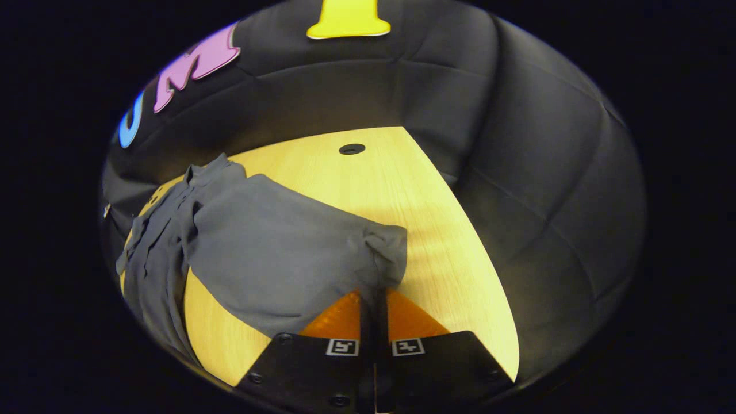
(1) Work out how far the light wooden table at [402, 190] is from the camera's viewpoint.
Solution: 23.1 cm.
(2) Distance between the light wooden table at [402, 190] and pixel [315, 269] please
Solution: 15.0 cm.
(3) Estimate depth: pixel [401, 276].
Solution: 14.6 cm.
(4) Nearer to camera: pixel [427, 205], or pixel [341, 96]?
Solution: Pixel [427, 205].
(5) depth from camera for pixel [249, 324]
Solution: 11.2 cm.
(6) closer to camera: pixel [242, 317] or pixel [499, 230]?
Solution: Pixel [242, 317].
